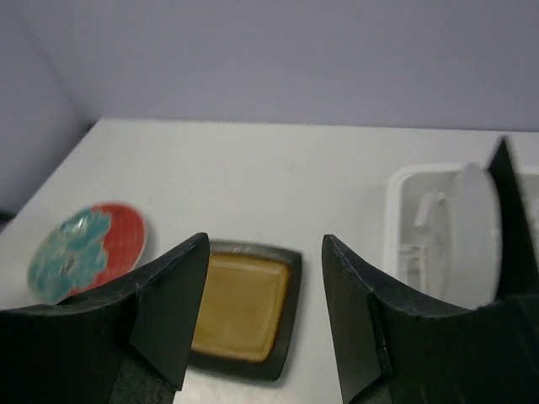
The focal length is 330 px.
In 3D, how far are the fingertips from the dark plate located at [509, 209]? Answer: Approx. 0.280 m.
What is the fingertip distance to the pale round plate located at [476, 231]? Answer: Approx. 0.259 m.
